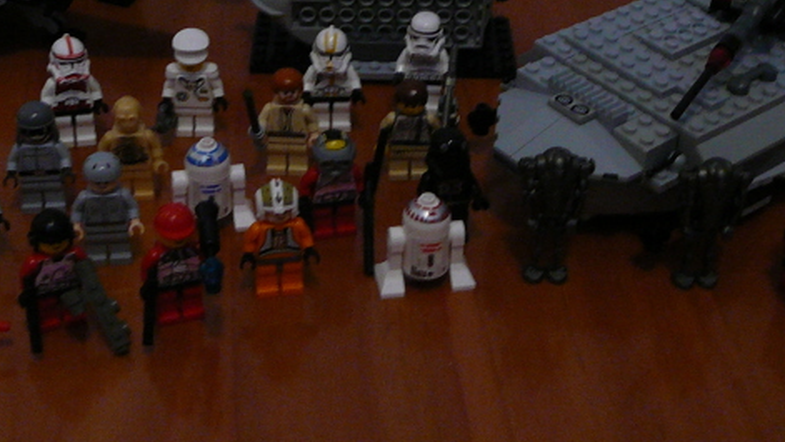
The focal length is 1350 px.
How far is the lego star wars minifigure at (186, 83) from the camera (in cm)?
51.0
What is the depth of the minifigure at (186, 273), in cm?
42.5
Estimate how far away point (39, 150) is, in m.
0.465
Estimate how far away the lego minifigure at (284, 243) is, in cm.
44.2
